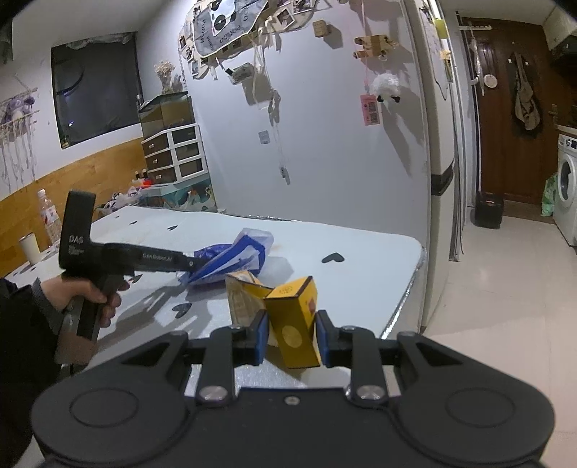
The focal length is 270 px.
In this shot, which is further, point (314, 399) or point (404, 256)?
point (404, 256)

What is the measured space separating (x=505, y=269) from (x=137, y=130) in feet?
8.479

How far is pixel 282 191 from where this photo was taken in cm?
115.0

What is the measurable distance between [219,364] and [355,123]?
893mm

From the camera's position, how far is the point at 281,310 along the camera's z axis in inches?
4.88

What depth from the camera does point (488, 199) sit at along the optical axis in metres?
1.750

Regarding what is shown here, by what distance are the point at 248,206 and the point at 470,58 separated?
7.681 feet

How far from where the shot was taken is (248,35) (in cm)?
83.4

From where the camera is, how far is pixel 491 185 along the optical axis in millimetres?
2145

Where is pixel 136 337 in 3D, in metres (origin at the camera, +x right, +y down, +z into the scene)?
(-0.176, 0.097, 0.250)

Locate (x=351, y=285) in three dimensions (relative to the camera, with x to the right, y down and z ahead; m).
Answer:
(0.059, 0.037, 0.273)

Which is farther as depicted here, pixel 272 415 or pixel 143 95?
pixel 143 95

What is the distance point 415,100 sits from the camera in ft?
2.137

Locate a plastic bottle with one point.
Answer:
(49,216)

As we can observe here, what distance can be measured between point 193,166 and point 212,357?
4.715ft

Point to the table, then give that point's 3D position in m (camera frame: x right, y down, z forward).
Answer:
[361,248], at (0.084, -0.001, 0.334)

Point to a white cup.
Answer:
(29, 248)

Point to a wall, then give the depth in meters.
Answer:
[325, 144], 0.918 meters

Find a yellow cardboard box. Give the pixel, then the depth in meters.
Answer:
(296,324), 0.124 meters

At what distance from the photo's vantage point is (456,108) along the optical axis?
1097 mm

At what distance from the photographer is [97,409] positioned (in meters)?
0.040

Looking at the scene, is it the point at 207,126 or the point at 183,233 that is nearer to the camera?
the point at 183,233
